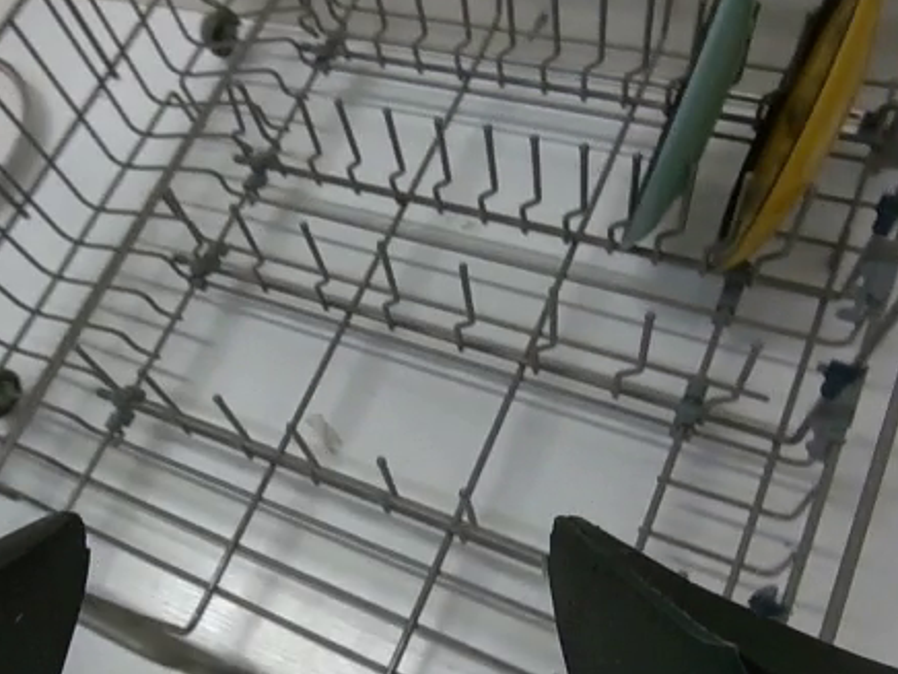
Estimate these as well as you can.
What's the camera's distance to the dish rack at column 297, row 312, in cm? Round it. Leave out the unit. 52
tcp to the yellow plate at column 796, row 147 along the approach axis, how far
Use cm. Round it. Leave out the unit. 22
Do we move right or left to line up with the dish rack? left
